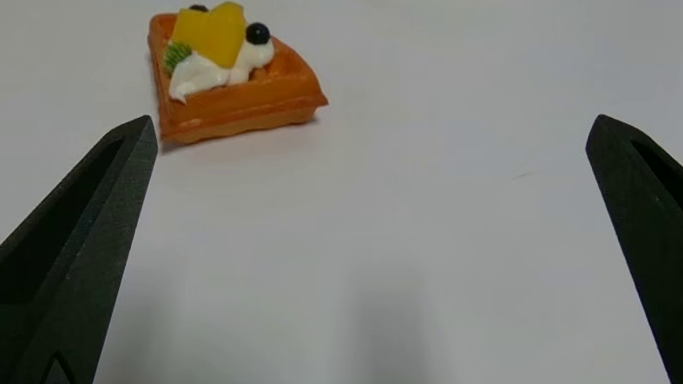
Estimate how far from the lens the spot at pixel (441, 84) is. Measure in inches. Its depth is about 13.9 in.
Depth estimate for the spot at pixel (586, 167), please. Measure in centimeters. That's 31.3 cm.
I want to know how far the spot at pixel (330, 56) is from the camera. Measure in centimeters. About 36.3 cm.
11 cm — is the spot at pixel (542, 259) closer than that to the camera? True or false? False
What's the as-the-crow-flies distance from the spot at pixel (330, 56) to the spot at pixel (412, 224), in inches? I get 5.5 in.
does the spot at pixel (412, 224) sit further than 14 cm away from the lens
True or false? True
